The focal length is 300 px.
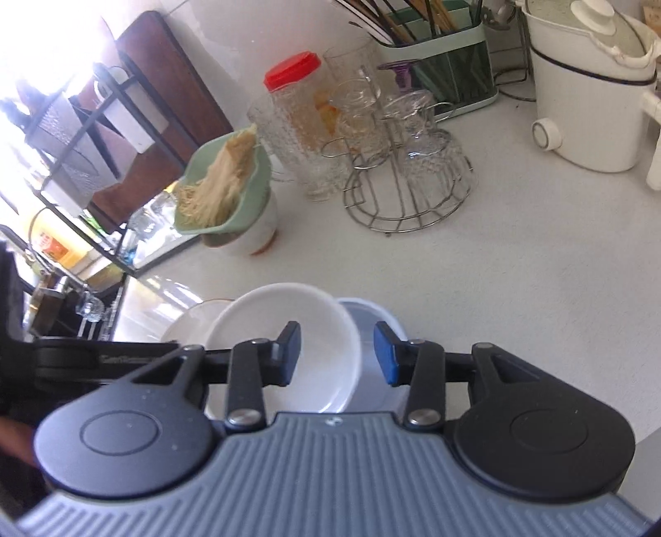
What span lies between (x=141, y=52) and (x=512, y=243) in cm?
58.8

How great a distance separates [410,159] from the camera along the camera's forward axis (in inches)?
11.03

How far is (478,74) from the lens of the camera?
0.374 meters

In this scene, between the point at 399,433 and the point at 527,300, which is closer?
the point at 399,433

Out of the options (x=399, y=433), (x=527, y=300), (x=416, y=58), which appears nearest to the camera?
(x=399, y=433)

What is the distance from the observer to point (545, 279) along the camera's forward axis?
23.7cm

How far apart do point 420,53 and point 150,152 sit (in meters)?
0.457

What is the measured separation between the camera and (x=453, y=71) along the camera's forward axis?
36.7cm

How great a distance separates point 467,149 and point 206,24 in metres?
0.456

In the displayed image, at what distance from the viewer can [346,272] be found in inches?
13.46

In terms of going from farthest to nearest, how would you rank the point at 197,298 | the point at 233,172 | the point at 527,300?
the point at 197,298
the point at 233,172
the point at 527,300

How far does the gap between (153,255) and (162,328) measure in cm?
18.4

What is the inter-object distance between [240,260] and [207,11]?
1.367 ft

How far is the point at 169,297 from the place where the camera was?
46.4cm

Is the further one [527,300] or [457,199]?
[457,199]

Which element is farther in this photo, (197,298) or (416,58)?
(197,298)

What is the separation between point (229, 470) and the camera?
0.129ft

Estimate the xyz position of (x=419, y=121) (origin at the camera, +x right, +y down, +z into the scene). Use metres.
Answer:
(0.081, -0.126, 0.264)

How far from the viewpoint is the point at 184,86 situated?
0.393 meters

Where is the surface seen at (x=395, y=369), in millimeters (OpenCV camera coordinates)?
(20, 38, 93)

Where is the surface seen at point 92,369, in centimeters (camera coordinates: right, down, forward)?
(-11.8, 5.7, 10.6)

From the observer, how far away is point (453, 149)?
26.2 cm

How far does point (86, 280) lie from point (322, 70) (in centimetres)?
92.0
